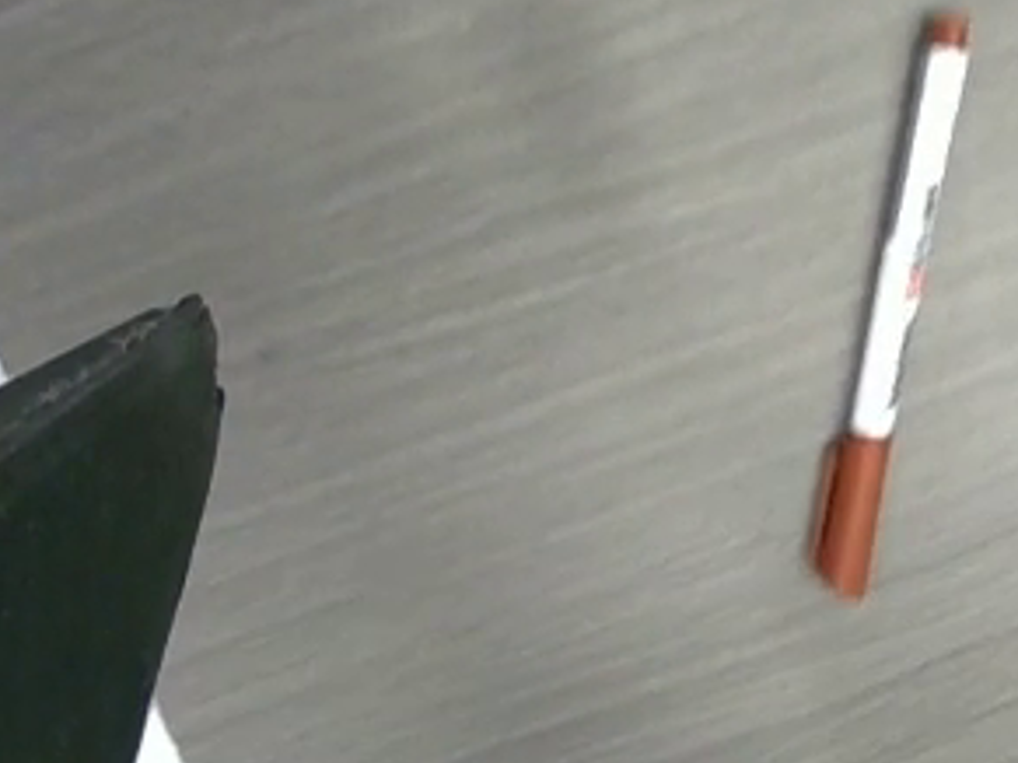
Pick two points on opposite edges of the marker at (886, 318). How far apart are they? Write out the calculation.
Actual size ≈ 14.3 cm
Endpoints: (835, 590), (945, 15)
Size in pixels = √((945 − 835)² + (590 − 15)²) = 585 px
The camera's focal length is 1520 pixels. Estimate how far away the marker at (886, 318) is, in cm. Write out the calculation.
Distance from the camera = focal length × actual size ÷ size in pixels = 1520 × 14.3 ÷ 585 = 37.2 cm
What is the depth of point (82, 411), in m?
0.12
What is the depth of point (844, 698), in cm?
38.3
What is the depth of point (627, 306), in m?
0.36
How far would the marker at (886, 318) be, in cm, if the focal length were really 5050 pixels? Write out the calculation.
Distance from the camera = focal length × actual size ÷ size in pixels = 5050 × 14.3 ÷ 585 = 123.4 cm
